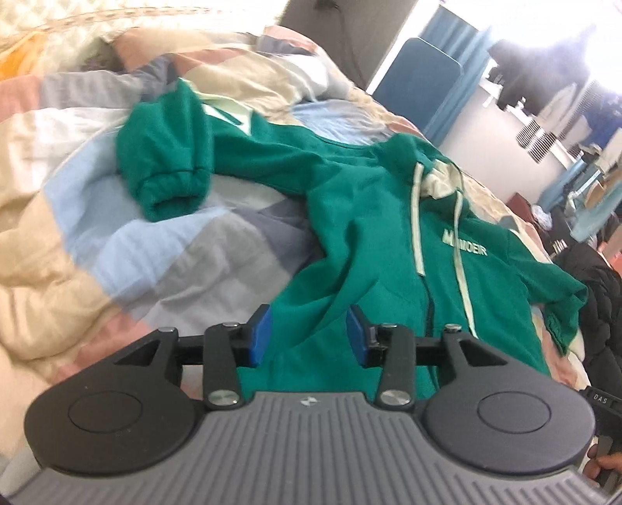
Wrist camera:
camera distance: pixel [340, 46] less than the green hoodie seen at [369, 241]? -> No.
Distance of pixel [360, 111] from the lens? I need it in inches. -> Somewhere near 35 in.
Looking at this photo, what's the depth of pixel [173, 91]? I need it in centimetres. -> It's roughly 35 cm from the lens.
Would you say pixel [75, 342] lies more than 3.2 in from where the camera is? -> Yes.
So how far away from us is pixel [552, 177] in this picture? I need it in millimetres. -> Somewhere near 2033 mm.
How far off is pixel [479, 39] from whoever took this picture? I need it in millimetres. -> About 1616 mm from the camera.
